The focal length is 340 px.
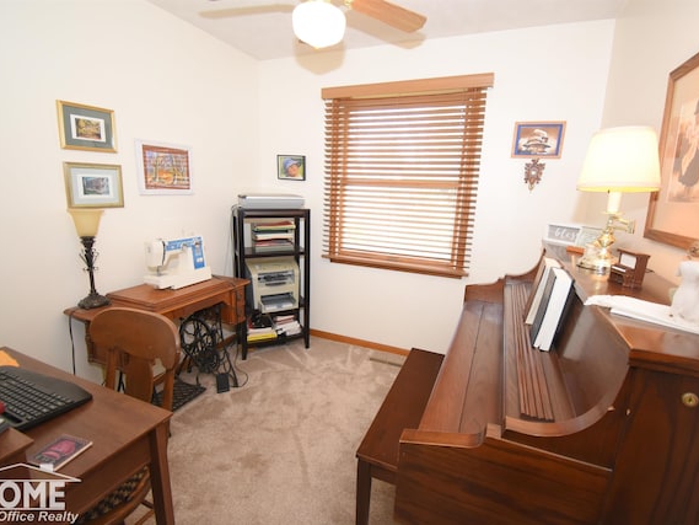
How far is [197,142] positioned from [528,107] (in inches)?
92.5

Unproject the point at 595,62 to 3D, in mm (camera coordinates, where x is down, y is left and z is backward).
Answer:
(-1241, -1525, -2098)

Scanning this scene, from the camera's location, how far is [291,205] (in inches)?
110

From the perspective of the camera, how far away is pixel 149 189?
2.22 m

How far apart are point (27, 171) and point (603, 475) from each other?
8.02 feet

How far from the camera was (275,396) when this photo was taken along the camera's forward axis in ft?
7.46

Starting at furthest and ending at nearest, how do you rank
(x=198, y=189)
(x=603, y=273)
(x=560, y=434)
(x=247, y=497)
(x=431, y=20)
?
(x=198, y=189), (x=431, y=20), (x=247, y=497), (x=603, y=273), (x=560, y=434)

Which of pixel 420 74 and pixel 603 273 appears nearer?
pixel 603 273

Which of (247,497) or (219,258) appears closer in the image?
(247,497)

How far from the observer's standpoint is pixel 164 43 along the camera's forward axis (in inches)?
86.3

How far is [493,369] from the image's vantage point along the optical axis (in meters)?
1.31

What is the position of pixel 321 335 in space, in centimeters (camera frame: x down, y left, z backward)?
(68, 27, -318)

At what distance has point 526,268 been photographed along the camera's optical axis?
2451mm

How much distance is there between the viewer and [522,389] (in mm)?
973

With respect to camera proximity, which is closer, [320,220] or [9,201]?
[9,201]

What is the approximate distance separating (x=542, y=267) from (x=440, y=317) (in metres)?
1.16

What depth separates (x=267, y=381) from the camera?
2442mm

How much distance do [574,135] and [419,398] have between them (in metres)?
1.96

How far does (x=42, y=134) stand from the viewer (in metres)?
1.67

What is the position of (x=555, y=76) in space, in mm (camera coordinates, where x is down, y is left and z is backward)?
(-1197, -1333, -2184)

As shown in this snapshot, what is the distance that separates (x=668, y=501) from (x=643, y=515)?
59mm

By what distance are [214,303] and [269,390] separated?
28.0 inches

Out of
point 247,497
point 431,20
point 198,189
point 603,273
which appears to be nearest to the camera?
point 603,273
